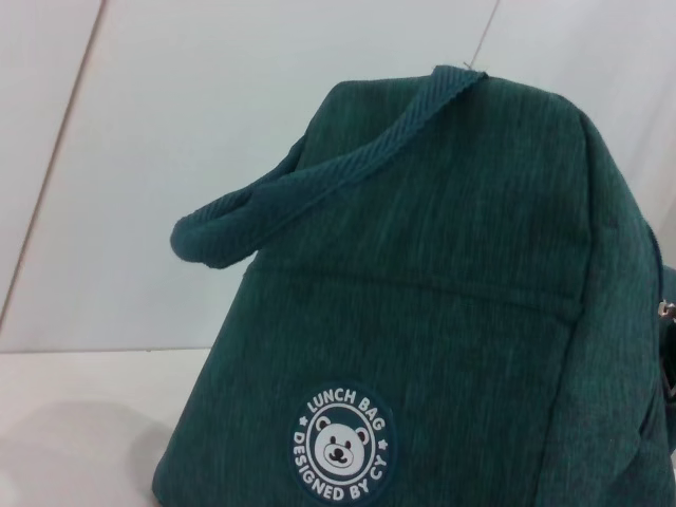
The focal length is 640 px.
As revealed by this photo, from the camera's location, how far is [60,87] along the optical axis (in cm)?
34.9

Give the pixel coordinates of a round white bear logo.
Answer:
[340, 445]

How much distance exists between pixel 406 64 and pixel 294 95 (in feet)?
0.429

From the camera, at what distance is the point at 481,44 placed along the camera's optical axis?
628 mm

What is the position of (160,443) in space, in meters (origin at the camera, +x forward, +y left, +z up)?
(0.346, 0.091, -0.100)

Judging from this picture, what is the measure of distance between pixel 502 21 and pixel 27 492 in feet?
1.887

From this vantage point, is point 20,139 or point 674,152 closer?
point 20,139

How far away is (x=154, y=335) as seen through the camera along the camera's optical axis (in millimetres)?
476

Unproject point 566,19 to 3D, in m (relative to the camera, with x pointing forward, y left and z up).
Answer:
(0.731, -0.265, 0.267)

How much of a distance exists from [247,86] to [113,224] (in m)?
0.130

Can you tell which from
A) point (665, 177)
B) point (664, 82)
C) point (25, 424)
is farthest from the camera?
point (665, 177)

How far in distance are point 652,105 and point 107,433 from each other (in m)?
1.033

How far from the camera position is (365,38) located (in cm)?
50.8

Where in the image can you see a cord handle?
(318, 190)

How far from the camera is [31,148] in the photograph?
35.0 cm

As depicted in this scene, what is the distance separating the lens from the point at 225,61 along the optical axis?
0.421 metres

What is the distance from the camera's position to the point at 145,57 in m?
0.379

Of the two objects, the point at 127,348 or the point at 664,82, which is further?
the point at 664,82

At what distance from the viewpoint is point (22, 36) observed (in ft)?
1.057
